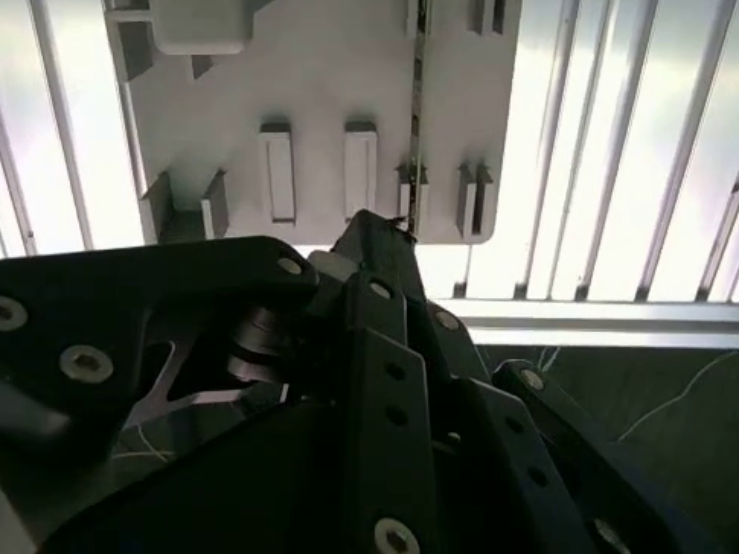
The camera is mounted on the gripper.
Let me know the depth of the spot at (444, 52). Give it in cm. No need to be exact. Spell it out.
Thirty-two centimetres
I'd like to know which is nearer the camera: the spot at (200, 541) or the spot at (555, 200).
The spot at (200, 541)
Which of the two, the spot at (645, 388) or the spot at (322, 213), is further from the camera?
The spot at (645, 388)
what is distance between the spot at (645, 388) and the spot at (526, 335)
Give it in cm. No need to be exact. Spell it out.
One hundred twenty-six centimetres
